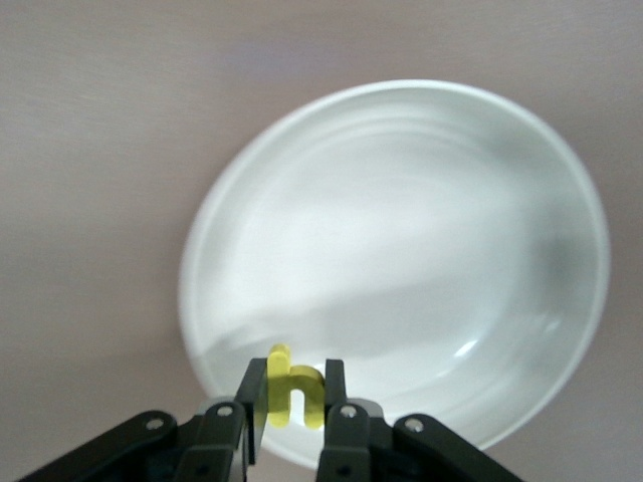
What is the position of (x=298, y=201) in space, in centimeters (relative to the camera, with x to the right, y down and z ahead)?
(-1.2, -1.9, 18.3)

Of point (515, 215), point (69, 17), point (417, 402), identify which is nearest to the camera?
point (69, 17)

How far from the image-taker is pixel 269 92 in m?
0.174

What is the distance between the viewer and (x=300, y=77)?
0.569ft

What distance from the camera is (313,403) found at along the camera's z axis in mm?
149

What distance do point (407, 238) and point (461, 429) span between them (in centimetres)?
11.4

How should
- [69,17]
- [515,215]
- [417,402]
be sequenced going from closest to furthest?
[69,17] → [515,215] → [417,402]

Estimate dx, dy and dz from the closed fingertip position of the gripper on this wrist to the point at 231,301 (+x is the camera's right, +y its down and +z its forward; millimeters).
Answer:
(-34, -31, 25)

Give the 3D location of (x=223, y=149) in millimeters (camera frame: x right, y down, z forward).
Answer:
(-46, -43, 179)

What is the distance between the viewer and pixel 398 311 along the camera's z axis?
0.205 m

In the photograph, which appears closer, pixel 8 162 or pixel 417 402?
pixel 8 162

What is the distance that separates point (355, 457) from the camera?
92mm

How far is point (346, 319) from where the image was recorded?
204 millimetres

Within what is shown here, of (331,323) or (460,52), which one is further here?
(331,323)

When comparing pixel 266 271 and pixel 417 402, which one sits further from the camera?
pixel 417 402

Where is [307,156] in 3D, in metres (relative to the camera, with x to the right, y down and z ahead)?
(-0.007, -0.038, 0.173)

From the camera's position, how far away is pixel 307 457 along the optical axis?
203 millimetres

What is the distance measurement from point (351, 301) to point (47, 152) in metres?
0.158

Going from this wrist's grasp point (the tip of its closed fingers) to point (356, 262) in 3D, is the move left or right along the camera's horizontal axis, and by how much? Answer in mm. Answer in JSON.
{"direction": "right", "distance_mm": 27}

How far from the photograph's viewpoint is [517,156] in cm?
17.7

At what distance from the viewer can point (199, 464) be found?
0.089 meters

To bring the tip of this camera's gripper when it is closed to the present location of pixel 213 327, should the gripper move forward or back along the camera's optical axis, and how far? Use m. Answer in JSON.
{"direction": "forward", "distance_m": 0.021}

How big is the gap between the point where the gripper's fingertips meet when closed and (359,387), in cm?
6.2

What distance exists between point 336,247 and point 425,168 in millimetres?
57

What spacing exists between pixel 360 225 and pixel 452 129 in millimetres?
61

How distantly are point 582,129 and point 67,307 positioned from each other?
272 millimetres

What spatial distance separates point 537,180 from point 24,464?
311mm
